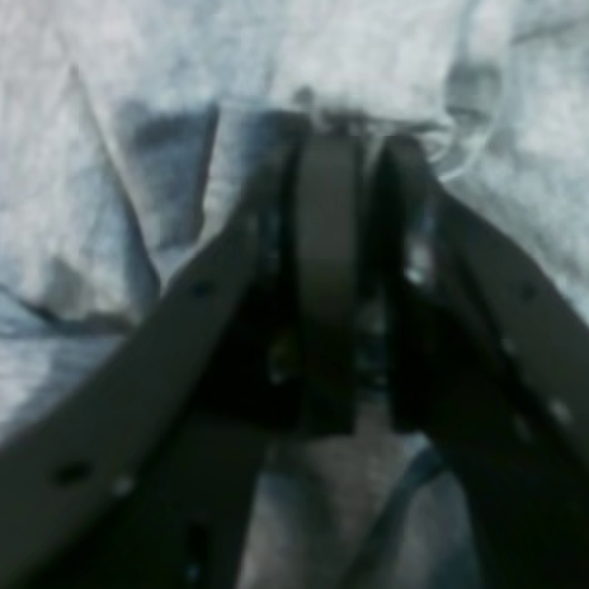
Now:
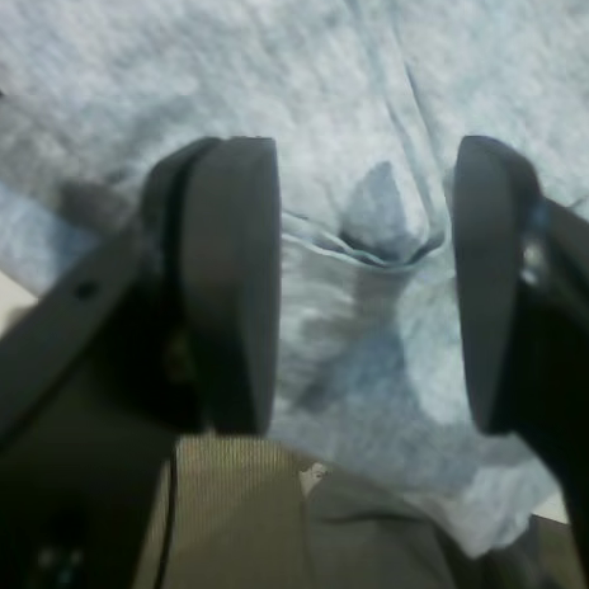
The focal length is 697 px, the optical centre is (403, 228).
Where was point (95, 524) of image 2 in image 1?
on the gripper
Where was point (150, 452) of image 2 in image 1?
on the gripper
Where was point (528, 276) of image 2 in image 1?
on the gripper
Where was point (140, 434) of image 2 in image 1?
on the gripper
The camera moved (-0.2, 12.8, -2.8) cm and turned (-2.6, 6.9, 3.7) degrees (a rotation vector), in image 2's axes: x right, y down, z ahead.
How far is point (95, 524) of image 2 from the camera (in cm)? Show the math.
Same point in image 1: it moves with the camera, so can't triangulate
Estimated depth ~ 7.4 cm
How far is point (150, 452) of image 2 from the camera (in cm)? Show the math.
Same point in image 1: it moves with the camera, so can't triangulate
Estimated depth ~ 8.6 cm
